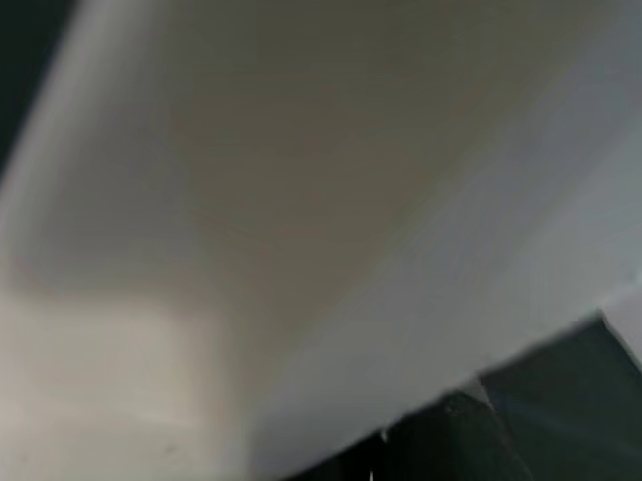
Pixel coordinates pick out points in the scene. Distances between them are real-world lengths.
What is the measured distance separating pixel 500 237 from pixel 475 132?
0.113ft

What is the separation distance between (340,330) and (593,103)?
0.308ft

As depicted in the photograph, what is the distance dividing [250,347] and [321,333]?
0.024 metres

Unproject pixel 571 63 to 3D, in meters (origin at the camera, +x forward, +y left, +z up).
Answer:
(0.103, -0.062, 0.045)

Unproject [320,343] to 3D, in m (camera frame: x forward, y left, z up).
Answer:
(0.127, 0.001, -0.032)

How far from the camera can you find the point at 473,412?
0.067 m

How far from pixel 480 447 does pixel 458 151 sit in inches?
2.88

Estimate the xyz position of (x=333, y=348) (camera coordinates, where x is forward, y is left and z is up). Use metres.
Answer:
(0.126, -0.003, -0.033)

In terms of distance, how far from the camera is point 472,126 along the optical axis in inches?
4.30

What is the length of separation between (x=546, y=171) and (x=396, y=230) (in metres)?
0.047

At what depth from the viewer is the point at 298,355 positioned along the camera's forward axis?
0.128 meters

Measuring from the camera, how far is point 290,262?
13.3 cm

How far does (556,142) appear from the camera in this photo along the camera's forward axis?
0.379ft

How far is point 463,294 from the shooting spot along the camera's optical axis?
0.131 metres

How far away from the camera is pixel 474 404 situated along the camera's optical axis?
6.5 cm

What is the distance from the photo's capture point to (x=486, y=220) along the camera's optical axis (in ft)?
0.396

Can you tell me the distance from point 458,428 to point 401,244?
61mm

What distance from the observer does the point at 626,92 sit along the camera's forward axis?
10.9 centimetres
